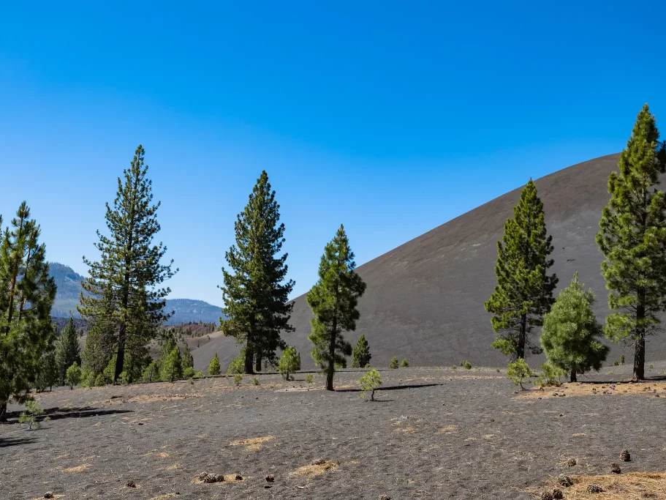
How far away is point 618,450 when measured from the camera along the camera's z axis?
992 cm

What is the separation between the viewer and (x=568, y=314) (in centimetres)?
2324

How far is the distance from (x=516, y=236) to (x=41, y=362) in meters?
33.7

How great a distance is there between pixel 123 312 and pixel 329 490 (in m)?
32.1

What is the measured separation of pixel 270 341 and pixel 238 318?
356 cm

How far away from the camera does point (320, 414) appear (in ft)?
61.8

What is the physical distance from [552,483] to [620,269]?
1851cm

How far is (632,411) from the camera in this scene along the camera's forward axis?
14.4 metres

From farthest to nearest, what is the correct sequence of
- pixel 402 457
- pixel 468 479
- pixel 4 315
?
pixel 4 315, pixel 402 457, pixel 468 479

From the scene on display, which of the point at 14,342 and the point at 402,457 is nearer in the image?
the point at 402,457

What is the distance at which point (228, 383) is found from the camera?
34564 millimetres

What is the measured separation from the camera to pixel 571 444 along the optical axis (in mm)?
10840

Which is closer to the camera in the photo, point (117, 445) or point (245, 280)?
point (117, 445)

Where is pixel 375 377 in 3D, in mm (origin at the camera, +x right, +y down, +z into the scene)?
(1923, 5800, 22682)

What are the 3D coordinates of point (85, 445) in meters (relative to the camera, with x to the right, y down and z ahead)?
(-7.36, 5.80, 14.66)

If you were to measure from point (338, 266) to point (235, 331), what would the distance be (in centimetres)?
1782

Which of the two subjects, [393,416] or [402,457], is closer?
[402,457]

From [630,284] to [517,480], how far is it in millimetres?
18626

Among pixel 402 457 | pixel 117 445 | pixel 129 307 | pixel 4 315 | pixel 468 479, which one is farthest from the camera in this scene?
pixel 129 307

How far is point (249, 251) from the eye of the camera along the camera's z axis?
144 feet

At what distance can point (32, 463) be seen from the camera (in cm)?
1248

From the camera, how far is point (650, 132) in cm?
2415

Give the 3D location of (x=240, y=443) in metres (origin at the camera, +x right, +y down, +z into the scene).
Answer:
(-2.55, 5.33, 13.70)
